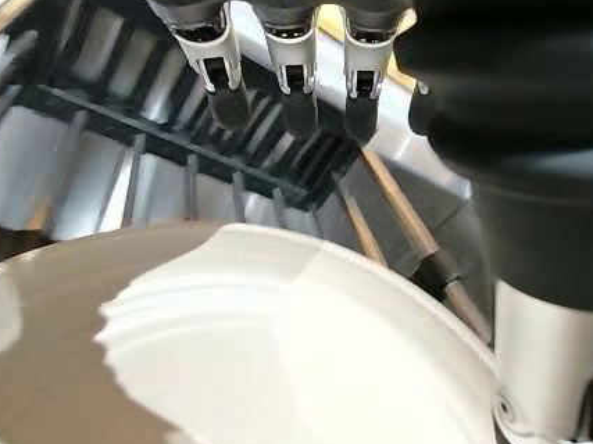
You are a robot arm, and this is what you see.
Q: Camera distance of the spot at (x=521, y=323)?
A: 2.6 in
Q: Tell me the distance from the viewpoint to the spot at (x=129, y=355).
A: 6.4 in
Q: Compute the depth of the spot at (x=353, y=52) in camera coordinates.
A: 6.3 in
Q: Identify the one closer to the camera: the spot at (x=113, y=361) or the spot at (x=520, y=206).
A: The spot at (x=520, y=206)
Q: Could you estimate how far the spot at (x=438, y=132) is from the camera?
A: 2.5 in
Q: I'd like the distance from the camera to the spot at (x=234, y=113).
A: 6.7 in
Q: Work out how far the spot at (x=113, y=361) is from the spot at (x=520, y=206).
A: 5.9 in
